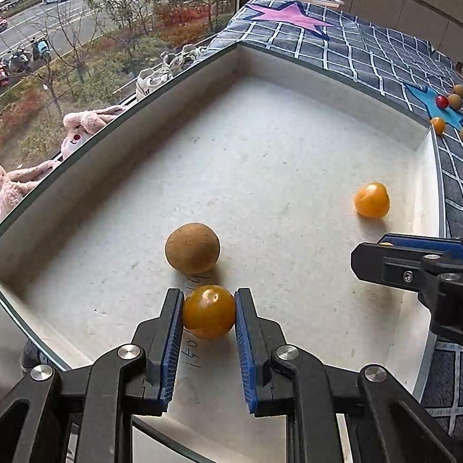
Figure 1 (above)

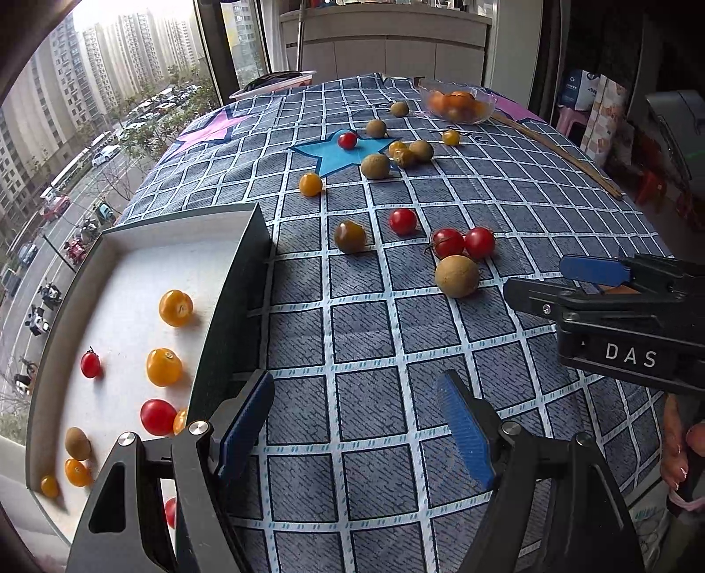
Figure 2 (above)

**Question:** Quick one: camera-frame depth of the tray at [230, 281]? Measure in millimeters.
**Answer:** 140mm.

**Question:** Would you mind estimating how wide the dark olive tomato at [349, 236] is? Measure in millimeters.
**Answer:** 22mm.

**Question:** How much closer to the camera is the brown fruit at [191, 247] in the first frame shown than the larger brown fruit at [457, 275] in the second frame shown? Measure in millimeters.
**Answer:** 23mm.

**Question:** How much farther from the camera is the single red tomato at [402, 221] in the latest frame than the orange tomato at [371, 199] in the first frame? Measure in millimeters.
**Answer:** 29mm.

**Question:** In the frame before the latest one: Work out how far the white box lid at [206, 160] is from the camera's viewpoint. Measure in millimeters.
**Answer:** 188mm.

